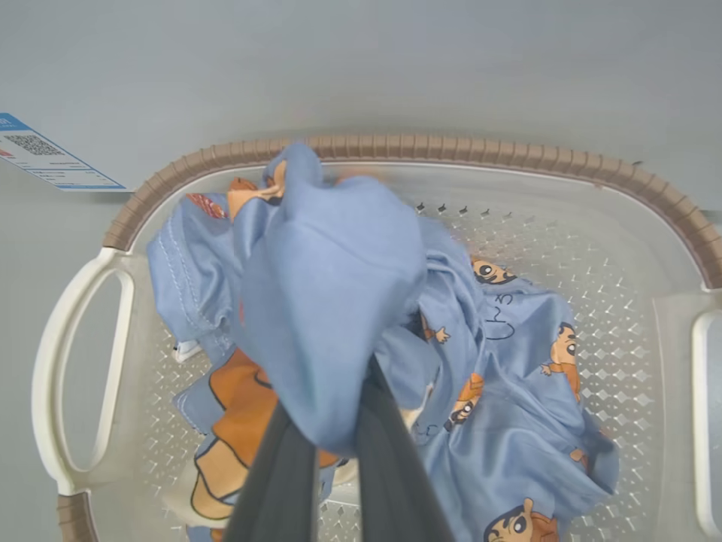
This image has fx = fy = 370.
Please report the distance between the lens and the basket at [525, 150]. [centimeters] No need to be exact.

17 centimeters

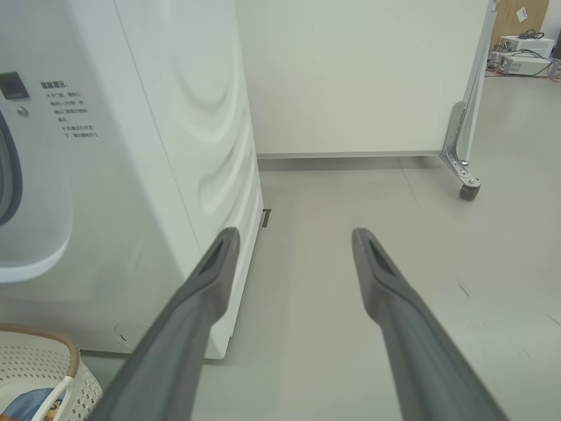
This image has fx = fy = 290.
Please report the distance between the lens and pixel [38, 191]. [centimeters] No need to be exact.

30 centimeters

